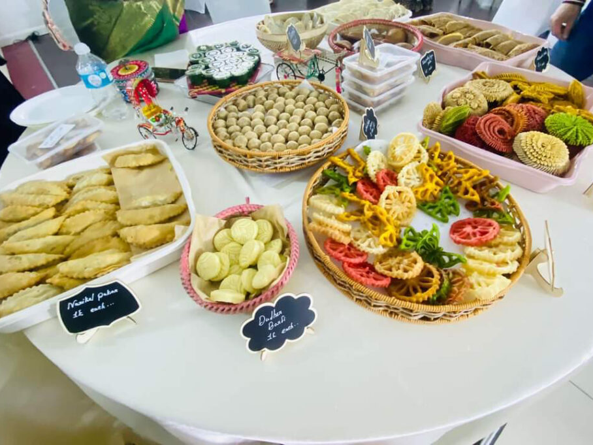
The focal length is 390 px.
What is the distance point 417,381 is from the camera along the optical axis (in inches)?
24.4

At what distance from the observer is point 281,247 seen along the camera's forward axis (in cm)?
75

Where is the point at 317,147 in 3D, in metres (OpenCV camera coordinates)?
(0.05, -0.18, 0.92)

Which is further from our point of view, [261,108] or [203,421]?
[261,108]

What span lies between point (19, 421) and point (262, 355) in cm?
53

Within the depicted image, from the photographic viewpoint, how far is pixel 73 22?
1.48m

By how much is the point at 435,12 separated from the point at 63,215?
415cm

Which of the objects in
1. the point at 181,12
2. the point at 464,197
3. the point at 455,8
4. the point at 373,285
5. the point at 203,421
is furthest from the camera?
the point at 455,8

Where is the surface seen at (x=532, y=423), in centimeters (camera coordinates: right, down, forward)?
(72, 61, 117)

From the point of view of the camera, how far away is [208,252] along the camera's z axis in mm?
728

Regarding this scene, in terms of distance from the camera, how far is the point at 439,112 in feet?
3.39

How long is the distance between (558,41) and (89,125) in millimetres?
2030

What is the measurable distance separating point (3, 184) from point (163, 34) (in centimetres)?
93

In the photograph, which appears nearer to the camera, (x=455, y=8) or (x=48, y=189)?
(x=48, y=189)

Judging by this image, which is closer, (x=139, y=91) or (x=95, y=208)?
(x=95, y=208)

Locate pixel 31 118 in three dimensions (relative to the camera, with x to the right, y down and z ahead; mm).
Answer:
(-821, -321, 1210)

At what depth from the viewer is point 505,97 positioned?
1.08 metres

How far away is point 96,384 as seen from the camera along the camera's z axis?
641 millimetres

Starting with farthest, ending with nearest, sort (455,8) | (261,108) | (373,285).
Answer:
(455,8)
(261,108)
(373,285)

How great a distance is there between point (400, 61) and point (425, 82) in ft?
0.76

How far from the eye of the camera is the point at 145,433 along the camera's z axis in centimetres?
80

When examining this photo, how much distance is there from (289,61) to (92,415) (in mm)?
1210

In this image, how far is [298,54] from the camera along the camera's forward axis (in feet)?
4.25
